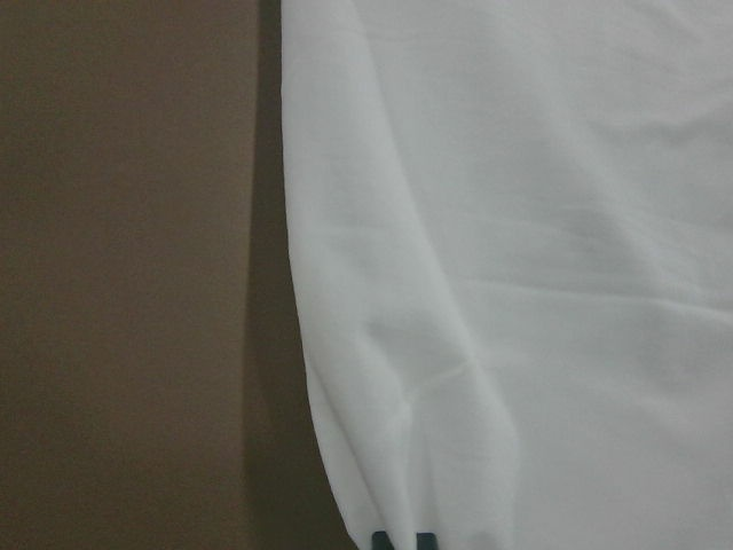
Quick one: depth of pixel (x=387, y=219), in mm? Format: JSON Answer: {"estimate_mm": 192}
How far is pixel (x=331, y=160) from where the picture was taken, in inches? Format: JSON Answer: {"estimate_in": 7.7}
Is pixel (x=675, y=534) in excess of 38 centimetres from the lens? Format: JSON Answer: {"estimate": false}
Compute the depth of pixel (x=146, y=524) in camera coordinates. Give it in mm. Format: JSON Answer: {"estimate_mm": 155}
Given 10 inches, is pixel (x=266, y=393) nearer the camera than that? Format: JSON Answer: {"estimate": true}
